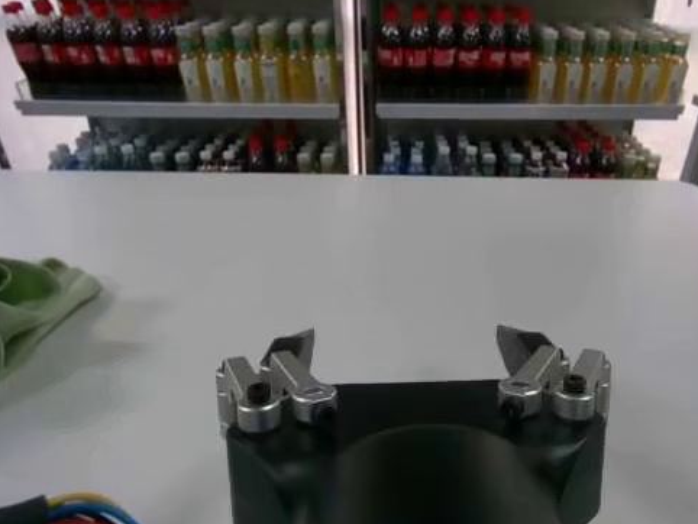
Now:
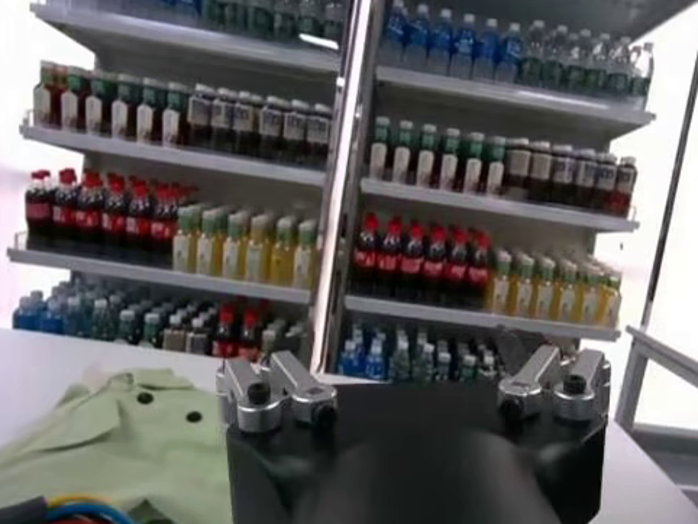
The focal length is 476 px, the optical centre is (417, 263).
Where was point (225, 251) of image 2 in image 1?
[237, 71]
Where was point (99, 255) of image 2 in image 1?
[108, 96]
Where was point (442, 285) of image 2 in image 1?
[480, 78]
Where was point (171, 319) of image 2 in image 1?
[201, 155]
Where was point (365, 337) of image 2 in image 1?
[403, 148]
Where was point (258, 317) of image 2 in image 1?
[288, 142]
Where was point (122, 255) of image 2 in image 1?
[131, 92]
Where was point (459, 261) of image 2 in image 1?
[498, 46]
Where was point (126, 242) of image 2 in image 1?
[131, 76]
